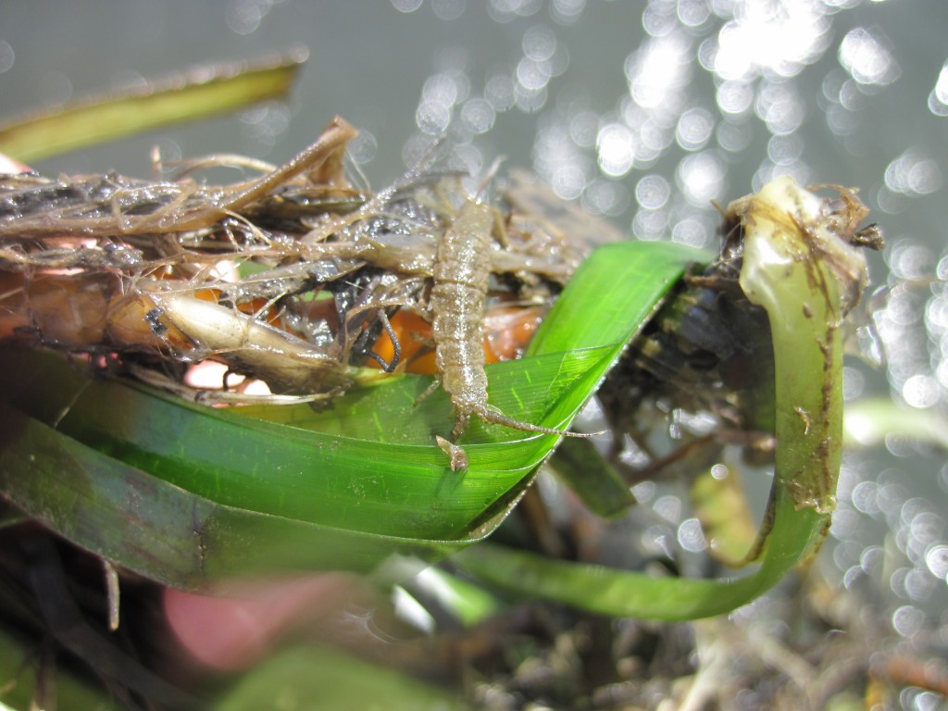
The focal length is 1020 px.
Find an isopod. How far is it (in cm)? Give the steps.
Position in the image: (467, 324)
Edge pixels: (461, 206), (465, 467)
Span in pixels = √((465 - 461)² + (467 - 206)²) = 261 px
True span ≈ 2.4 cm
Distance = focal length × true span / span in pixels = 1020 × 2.4 / 261 = 9.4 cm
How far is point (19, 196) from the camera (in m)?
0.095
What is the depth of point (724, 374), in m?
0.101
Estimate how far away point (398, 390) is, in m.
0.094
